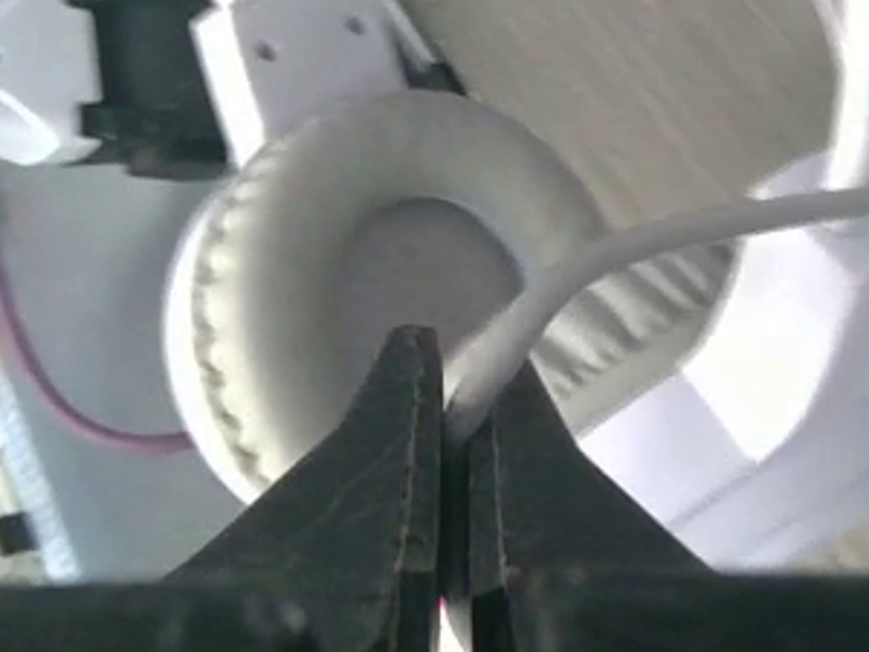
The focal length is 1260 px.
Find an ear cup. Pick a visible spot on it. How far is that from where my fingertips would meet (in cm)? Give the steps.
Where the fingertips would meet: pixel (460, 365), depth ≈ 14.9 cm
Ear cup: pixel (386, 224), depth ≈ 27.2 cm
Forward = object depth - fingertip depth = 27.2 - 14.9 = 12.3 cm
Right of the fingertips ≈ -1.9 cm
Down from the fingertips ≈ -1.5 cm
Straight-line distance = √(forward² + right² + down²) = √(12.3² + (-1.9)² + (-1.5)²) = 12.5 cm
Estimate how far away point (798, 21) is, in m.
0.418
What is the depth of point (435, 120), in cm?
27.9
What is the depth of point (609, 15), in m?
0.476
